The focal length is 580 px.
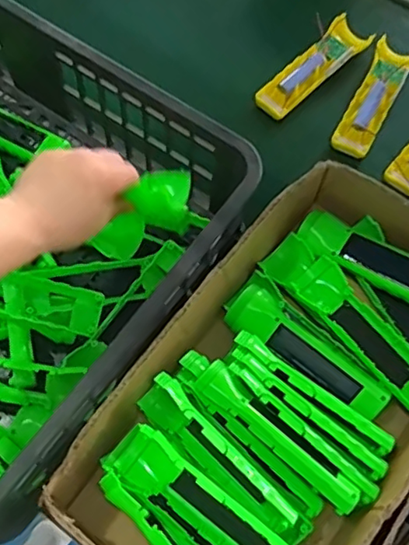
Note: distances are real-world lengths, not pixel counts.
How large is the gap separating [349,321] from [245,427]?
6.01 inches

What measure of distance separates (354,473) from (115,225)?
31.9cm

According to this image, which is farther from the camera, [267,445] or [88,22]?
[88,22]

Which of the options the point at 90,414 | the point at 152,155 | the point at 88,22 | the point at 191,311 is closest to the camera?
the point at 90,414

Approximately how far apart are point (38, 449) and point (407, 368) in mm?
346

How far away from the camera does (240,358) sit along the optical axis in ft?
1.714

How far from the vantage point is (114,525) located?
501mm

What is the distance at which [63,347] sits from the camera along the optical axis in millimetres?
570

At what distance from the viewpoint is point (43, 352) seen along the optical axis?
564mm

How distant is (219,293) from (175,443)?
0.147 m

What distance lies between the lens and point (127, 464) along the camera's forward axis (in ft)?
1.569

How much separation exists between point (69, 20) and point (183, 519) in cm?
71.1

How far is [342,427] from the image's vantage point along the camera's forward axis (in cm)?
51.0

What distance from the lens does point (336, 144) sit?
692mm

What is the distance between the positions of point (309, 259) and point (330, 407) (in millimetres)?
154

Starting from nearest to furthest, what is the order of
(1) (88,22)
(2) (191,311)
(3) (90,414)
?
(3) (90,414), (2) (191,311), (1) (88,22)

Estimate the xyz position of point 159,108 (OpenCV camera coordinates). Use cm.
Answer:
(-4.3, -15.2, 54.9)

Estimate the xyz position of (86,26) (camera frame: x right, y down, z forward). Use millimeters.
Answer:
(-173, -359, 864)

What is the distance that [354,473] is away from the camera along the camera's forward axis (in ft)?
1.633

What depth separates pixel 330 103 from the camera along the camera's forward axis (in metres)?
0.729

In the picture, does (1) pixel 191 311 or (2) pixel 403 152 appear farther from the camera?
(2) pixel 403 152

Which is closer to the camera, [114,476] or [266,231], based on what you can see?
[114,476]

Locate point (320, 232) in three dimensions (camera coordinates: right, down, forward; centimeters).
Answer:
(11.7, -4.0, 59.9)
